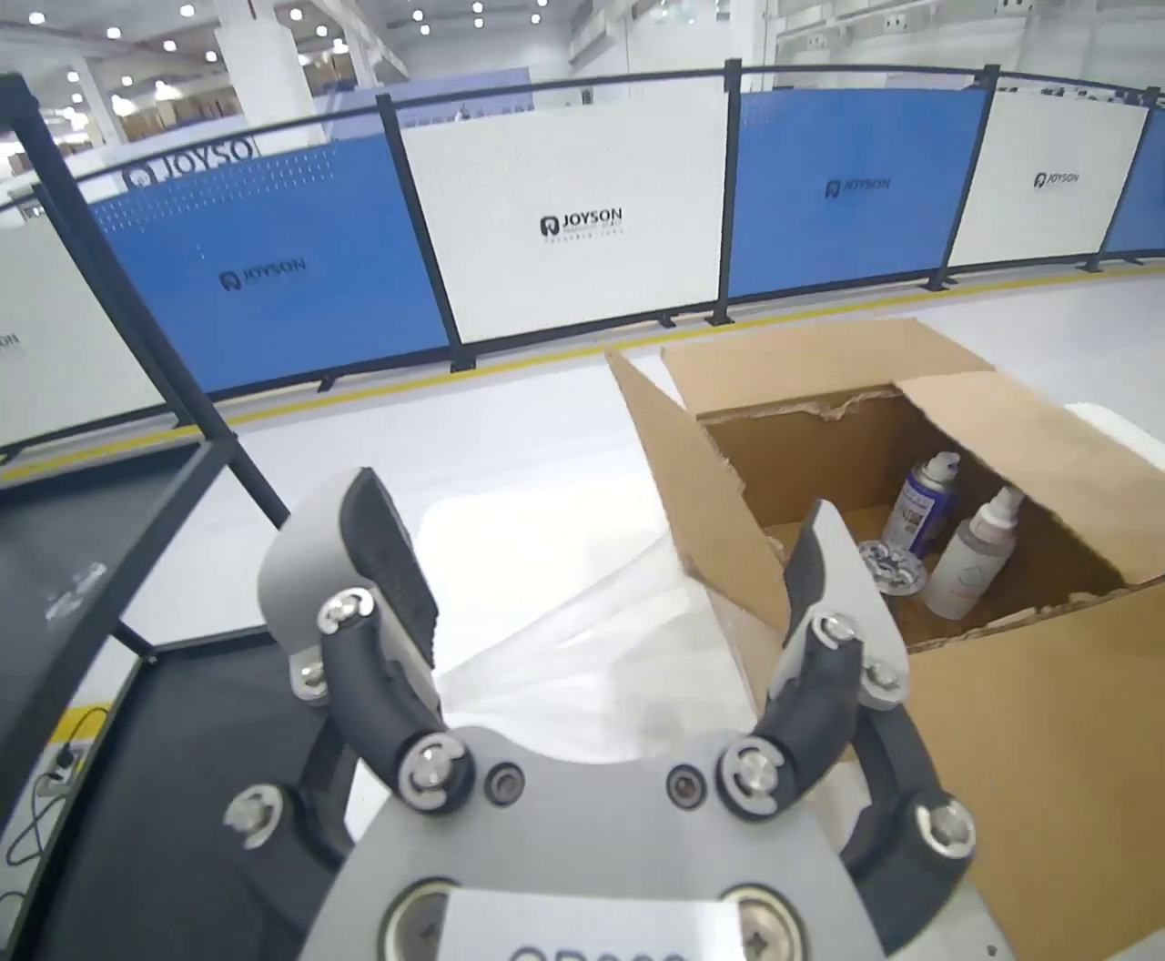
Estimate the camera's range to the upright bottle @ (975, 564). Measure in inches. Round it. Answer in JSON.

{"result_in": 13}

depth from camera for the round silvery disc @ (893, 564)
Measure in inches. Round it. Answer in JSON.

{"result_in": 14}

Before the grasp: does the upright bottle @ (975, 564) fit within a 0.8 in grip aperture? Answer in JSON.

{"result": false}

